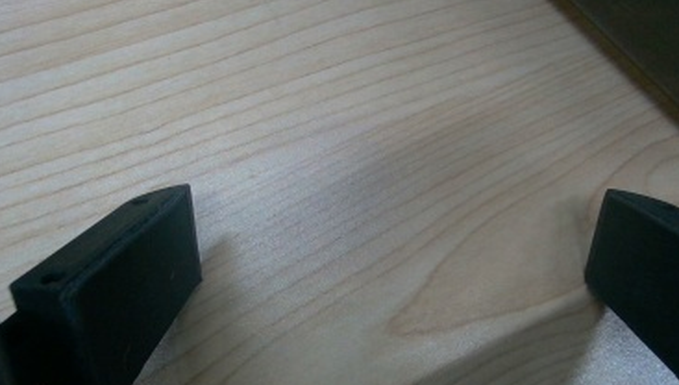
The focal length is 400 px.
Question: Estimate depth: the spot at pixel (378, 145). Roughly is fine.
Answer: 0.11 m

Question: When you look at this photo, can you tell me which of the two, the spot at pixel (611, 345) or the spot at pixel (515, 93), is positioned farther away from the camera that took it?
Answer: The spot at pixel (515, 93)

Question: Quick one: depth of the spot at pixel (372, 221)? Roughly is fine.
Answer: 0.10 m

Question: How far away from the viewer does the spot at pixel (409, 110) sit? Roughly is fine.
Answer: 0.12 m

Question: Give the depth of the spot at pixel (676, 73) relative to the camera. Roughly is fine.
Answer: 0.12 m

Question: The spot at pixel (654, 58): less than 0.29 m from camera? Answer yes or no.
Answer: Yes

